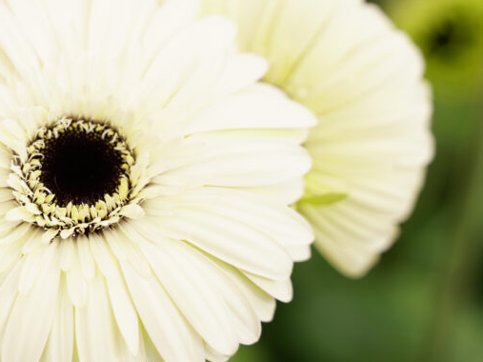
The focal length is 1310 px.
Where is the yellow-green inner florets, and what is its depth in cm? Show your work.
Pixel: (76, 177)
Edges: (10, 180), (142, 174)
Size in pixels = √((142 - 10)² + (180 - 174)²) = 132 px
Physical size ≈ 2.8 cm
Distance = focal length · physical size / size in pixels = 1310 · 2.8 / 132 = 27.8 cm
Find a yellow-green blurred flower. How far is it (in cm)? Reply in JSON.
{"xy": [454, 24], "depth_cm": 45.6}
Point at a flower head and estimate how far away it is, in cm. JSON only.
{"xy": [75, 193], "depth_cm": 27.5}
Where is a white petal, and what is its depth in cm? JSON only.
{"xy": [30, 323], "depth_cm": 25.0}
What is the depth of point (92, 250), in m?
0.263
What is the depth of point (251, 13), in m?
0.305
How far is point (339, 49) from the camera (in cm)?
29.8
